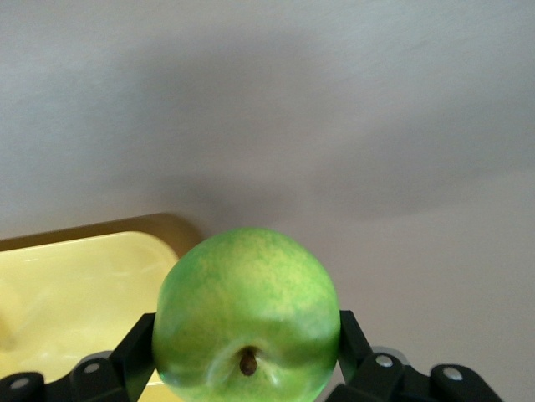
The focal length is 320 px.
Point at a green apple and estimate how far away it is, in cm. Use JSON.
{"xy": [247, 322], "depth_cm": 11.1}
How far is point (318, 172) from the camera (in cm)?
27.2
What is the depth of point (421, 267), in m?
0.311
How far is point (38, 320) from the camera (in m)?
0.369
